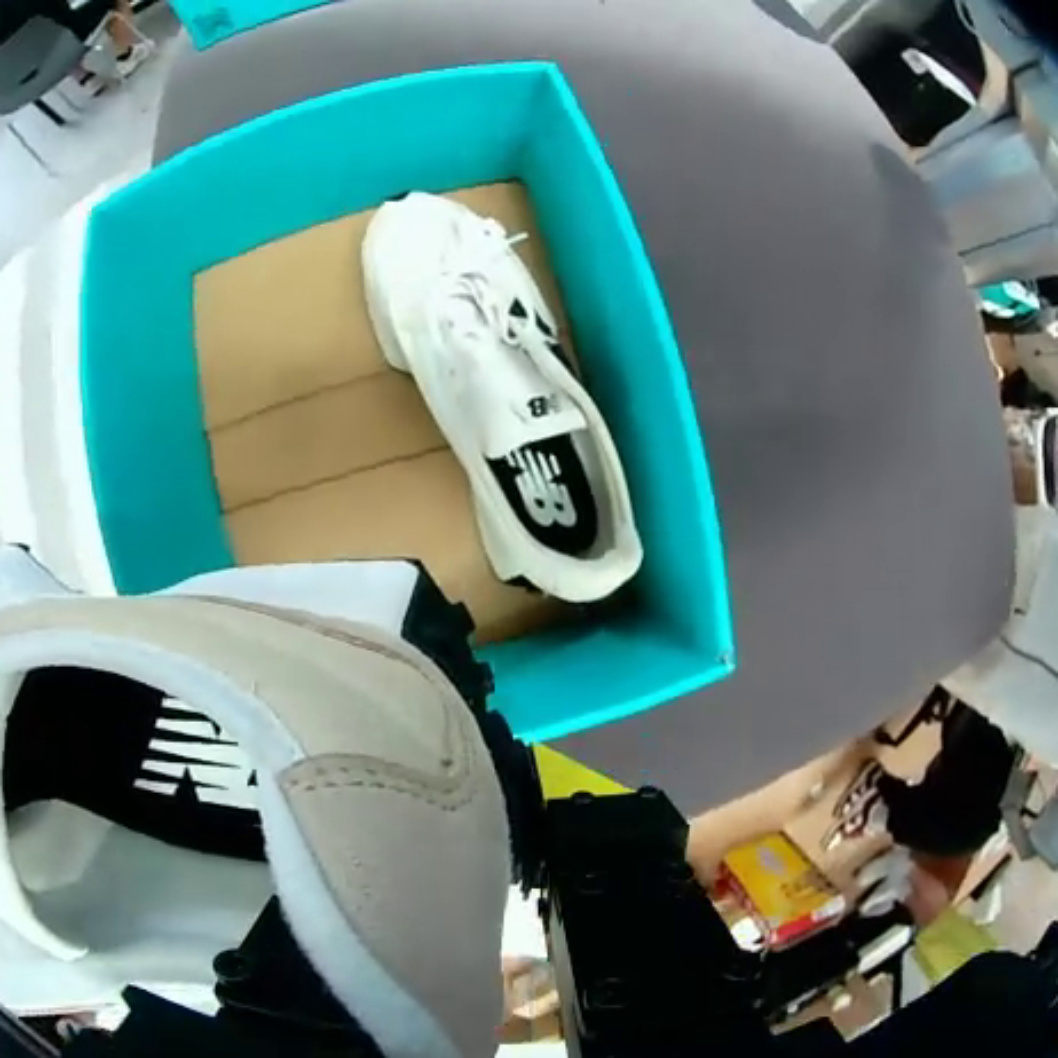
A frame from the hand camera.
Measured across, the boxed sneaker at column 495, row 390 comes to 0.072 m.
